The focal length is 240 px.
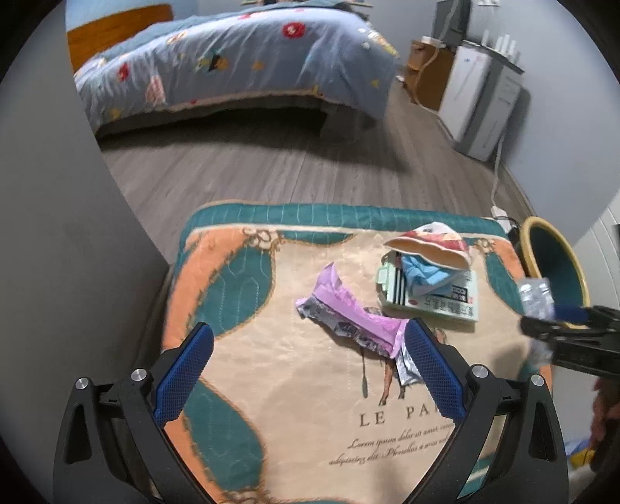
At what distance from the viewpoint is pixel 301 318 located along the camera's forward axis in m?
0.241

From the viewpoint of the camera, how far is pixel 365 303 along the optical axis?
255 millimetres

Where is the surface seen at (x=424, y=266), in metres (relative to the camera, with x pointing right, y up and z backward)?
(0.117, -0.011, -0.226)

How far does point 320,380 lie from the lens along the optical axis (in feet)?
0.678

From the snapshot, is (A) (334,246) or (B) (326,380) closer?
(B) (326,380)

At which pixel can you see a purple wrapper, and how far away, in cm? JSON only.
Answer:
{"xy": [348, 310], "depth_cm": 21.7}

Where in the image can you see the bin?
(554, 264)

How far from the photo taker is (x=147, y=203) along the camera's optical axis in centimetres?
63.8

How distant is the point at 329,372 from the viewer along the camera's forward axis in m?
0.212

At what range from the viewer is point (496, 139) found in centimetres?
82.5

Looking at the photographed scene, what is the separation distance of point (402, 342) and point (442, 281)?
77mm

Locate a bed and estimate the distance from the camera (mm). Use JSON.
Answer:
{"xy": [232, 65], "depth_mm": 616}

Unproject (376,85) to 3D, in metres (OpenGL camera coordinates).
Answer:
(0.209, 0.546, -0.604)

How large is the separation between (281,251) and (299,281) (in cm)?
4.2

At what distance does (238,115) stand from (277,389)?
116.7 centimetres

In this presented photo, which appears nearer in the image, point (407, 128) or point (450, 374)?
point (450, 374)

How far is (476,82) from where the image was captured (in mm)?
666

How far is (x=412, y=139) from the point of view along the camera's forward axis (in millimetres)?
962

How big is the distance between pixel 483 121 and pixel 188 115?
1.356 meters

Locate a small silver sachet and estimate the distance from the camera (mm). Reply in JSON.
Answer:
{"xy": [405, 366], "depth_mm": 211}

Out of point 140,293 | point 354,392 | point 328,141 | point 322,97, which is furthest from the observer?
point 328,141

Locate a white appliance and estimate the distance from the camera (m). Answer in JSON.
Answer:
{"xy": [484, 104], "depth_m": 0.713}

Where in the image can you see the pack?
(536,296)
